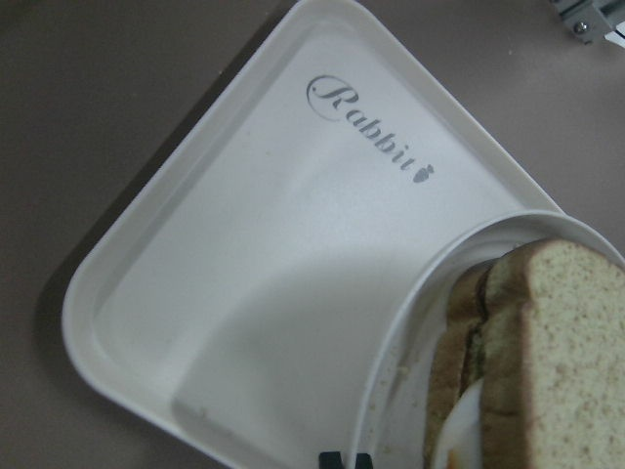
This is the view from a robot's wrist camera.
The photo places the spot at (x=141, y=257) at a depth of 18.4 cm.
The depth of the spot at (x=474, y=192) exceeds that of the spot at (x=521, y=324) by 12.6 cm.
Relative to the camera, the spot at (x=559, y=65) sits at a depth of 34.0 cm.
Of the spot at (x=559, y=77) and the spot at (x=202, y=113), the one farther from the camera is the spot at (x=559, y=77).
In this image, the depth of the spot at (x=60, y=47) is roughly 18.5 cm.
